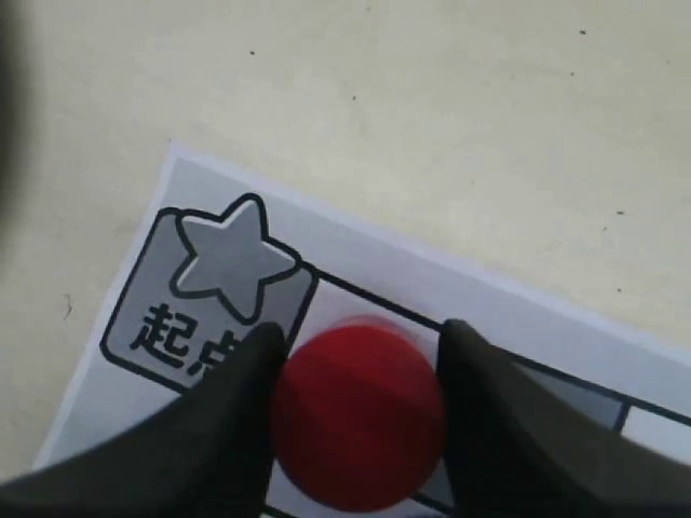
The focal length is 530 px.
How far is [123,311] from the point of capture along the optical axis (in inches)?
6.36

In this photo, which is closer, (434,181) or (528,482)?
(528,482)

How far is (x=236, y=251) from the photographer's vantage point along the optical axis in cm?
16.1

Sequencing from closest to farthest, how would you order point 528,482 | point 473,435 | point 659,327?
point 528,482 → point 473,435 → point 659,327

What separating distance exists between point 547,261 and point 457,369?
66 mm

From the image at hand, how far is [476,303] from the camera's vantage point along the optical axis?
0.153 m

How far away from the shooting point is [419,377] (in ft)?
0.331

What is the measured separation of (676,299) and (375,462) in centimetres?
10.3

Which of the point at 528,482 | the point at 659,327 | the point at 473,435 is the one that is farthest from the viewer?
the point at 659,327

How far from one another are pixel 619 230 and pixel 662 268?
0.050ft

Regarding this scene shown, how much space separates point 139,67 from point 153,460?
14.0 cm

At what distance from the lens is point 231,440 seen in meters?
0.073

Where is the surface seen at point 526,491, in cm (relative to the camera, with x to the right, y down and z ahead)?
(2.2, 3.1, 6.6)

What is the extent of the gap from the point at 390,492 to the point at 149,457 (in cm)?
5.1

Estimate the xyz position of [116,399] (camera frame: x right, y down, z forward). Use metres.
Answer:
(-0.068, 0.048, 0.159)

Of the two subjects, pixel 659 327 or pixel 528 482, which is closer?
pixel 528 482

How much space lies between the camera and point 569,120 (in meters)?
0.157

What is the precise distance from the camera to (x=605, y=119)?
0.513ft

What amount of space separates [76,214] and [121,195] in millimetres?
15

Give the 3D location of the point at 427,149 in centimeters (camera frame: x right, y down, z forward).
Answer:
(2.5, -2.7, 16.0)

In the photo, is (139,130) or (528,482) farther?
(139,130)

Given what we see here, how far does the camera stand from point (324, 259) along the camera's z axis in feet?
0.520

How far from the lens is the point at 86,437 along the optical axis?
0.158m
